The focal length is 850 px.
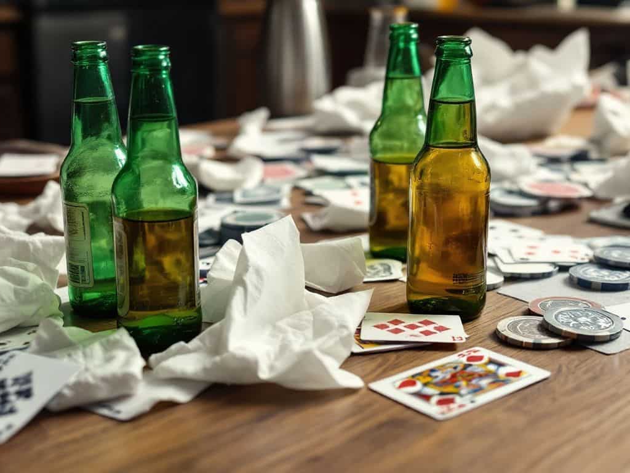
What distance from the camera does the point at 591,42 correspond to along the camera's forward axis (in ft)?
12.2

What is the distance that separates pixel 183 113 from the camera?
3.90 meters

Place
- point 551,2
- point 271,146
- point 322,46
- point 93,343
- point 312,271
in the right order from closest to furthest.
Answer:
point 93,343
point 312,271
point 271,146
point 322,46
point 551,2

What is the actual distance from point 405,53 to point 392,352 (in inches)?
18.1

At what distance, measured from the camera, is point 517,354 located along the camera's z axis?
0.78 m

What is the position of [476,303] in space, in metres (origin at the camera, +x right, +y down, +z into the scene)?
(0.16, 0.07, 0.85)

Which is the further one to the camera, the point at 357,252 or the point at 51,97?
the point at 51,97

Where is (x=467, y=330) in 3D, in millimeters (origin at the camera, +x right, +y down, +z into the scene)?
(150, 92, 833)

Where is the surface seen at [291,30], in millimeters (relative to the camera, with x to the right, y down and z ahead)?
(-56, -486, 2011)

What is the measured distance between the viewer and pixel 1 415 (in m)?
0.65

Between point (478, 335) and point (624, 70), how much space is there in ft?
6.11

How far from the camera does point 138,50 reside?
2.35 ft

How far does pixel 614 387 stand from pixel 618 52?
3259 mm

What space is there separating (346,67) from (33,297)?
12.9 feet

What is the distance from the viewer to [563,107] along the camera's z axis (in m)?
1.76

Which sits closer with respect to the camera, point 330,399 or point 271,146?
point 330,399

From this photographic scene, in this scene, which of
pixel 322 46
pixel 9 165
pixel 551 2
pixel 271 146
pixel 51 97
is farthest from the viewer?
pixel 551 2

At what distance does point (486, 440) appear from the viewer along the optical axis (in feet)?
2.07

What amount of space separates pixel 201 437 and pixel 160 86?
297 millimetres

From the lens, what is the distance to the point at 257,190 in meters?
1.40

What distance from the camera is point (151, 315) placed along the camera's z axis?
0.77m

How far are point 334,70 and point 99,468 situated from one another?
4.20 metres

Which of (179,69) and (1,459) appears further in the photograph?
(179,69)
